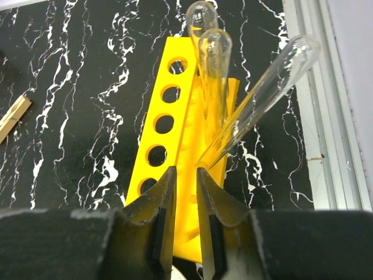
Looking at this frame, how far are the fingertips from the rack at pixel (181, 124) (centimetres)? Leave out the unit. 7.5
